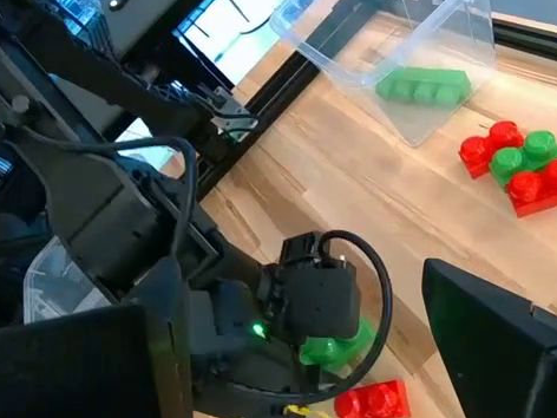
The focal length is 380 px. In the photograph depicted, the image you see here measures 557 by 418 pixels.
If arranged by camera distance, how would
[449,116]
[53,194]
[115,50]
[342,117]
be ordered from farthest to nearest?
[115,50]
[342,117]
[449,116]
[53,194]

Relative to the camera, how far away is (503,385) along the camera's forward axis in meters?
0.067

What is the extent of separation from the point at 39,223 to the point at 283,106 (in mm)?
2026

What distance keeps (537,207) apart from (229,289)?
11.81 inches

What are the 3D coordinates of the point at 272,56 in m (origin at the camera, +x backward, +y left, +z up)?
(-0.765, 0.011, 0.304)

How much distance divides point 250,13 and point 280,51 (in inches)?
90.45

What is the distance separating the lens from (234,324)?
22.2 centimetres

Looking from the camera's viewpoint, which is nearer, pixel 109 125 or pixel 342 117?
pixel 342 117

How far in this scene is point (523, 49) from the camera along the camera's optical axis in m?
0.435

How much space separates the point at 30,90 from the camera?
0.873 feet

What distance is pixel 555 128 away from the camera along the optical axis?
373 mm

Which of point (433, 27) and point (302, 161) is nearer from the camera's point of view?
point (433, 27)

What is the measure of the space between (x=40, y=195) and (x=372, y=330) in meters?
2.331

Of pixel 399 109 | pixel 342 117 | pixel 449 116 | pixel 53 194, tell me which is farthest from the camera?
pixel 342 117

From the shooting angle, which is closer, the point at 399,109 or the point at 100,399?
the point at 100,399

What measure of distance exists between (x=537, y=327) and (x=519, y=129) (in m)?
0.417

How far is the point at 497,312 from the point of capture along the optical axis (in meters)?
0.068

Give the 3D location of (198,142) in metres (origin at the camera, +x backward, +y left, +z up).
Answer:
(-0.636, 0.127, 0.108)

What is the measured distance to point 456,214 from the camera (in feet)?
1.308

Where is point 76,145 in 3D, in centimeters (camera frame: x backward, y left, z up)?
(-25.5, 12.7, 4.0)

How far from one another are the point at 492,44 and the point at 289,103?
13.36 inches

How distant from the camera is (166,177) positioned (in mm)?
264

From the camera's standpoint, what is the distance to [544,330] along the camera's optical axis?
6.1cm
